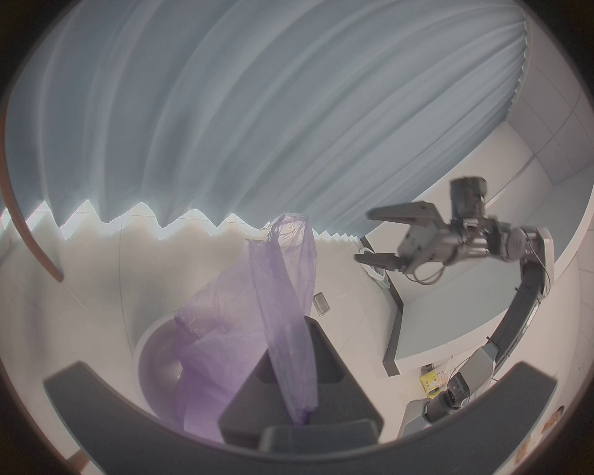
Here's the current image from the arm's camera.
Operator: Order point (229, 201) and point (364, 364) by distance to the camera: which is closest?
Robot: Point (229, 201).
Operator: Order point (386, 279) and point (439, 229) by distance to the camera: which is closest?
Robot: Point (439, 229).
Operator: Order point (403, 150) and point (367, 290) by distance to the camera: which is closest?
Robot: Point (403, 150).
Operator: Report the depth value at point (318, 310). Give it in inches. A rough figure will do.
Robot: Around 31 inches.
Operator: Calculate the distance from point (229, 201) to point (367, 290). Give it in inches. A rough figure will do.
Robot: Around 52 inches.
